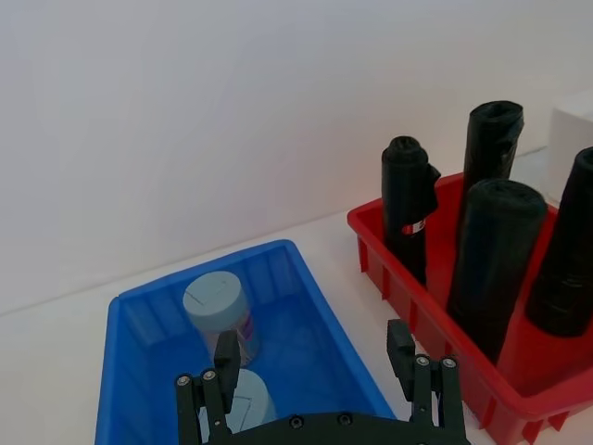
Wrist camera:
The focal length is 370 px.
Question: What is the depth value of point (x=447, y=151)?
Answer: 51.6 cm.

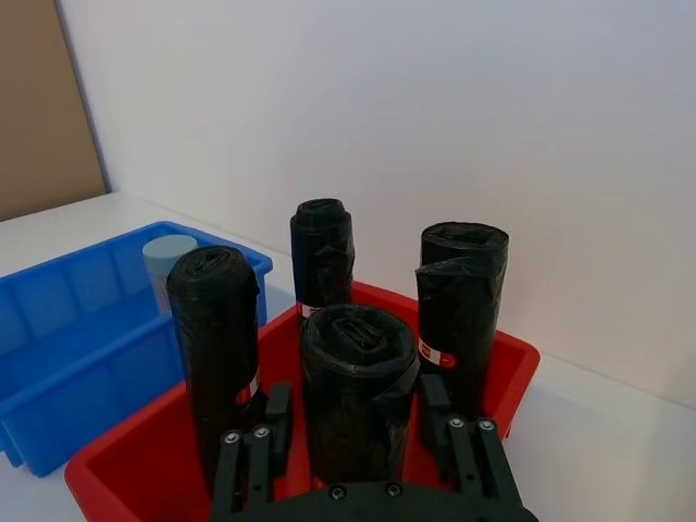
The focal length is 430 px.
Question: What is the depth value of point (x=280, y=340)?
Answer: 32.0 cm.

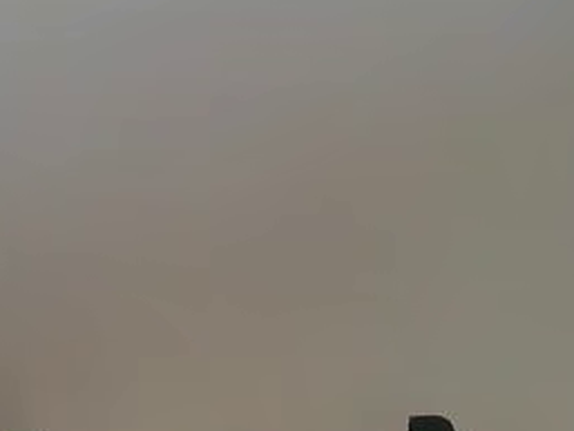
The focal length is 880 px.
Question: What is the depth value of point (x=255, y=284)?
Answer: 47.8 cm.

